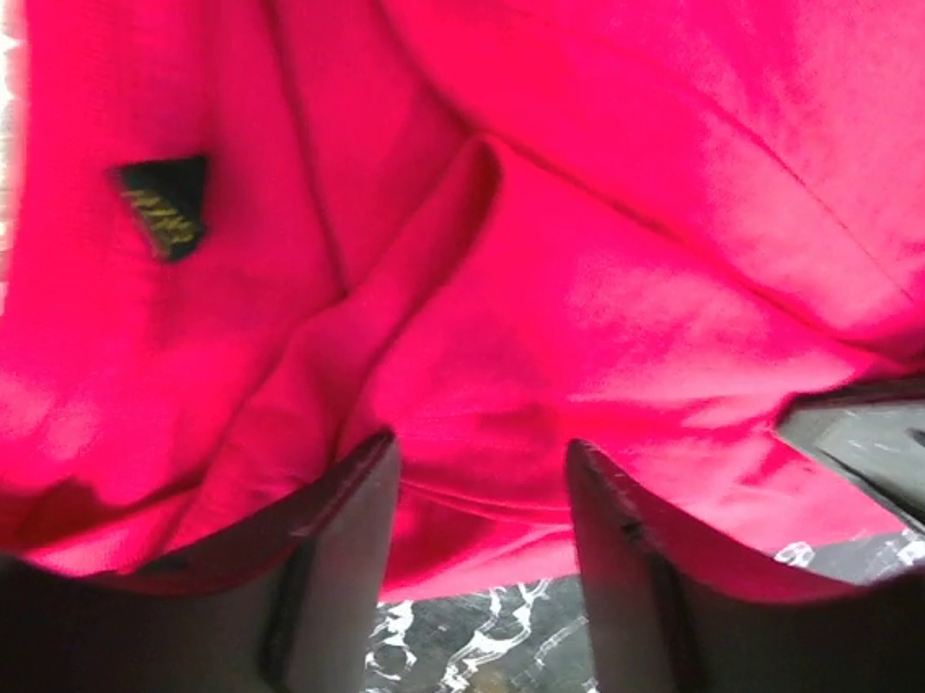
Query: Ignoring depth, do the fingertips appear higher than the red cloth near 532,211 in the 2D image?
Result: No.
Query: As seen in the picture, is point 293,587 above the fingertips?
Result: No.
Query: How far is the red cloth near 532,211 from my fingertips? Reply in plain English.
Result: About 60 millimeters from the red cloth near 532,211.
